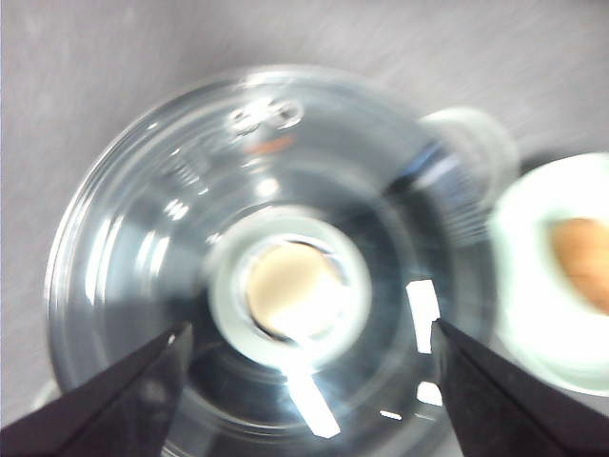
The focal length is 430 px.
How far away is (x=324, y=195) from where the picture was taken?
334 millimetres

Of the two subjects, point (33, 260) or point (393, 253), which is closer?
point (393, 253)

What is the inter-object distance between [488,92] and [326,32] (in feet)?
0.536

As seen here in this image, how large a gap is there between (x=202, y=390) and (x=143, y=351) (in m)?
0.212

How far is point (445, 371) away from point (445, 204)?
161mm

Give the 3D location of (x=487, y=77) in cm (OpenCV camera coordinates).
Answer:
(16.3, -14.4, 41.5)

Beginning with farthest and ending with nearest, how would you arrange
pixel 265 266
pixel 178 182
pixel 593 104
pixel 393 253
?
pixel 593 104
pixel 393 253
pixel 178 182
pixel 265 266

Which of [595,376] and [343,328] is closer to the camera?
[343,328]

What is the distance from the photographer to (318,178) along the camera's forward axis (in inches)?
12.85

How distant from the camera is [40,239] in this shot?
1.188 ft

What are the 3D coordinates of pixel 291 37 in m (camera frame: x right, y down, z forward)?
(-0.023, -0.177, 0.404)

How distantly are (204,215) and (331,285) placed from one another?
0.158 m

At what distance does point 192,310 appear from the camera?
0.316 metres

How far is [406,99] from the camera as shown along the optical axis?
405 mm

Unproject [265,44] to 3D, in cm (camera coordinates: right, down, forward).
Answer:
(-4.8, -17.0, 40.1)

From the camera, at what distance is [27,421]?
76 mm

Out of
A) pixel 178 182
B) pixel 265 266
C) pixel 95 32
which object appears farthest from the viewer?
pixel 95 32

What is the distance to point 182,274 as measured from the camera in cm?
31.2

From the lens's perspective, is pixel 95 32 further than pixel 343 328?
Yes

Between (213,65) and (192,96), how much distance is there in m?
0.179

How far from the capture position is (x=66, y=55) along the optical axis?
1.266ft

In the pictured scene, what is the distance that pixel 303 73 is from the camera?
0.238 meters

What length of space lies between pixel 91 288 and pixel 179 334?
0.486 feet
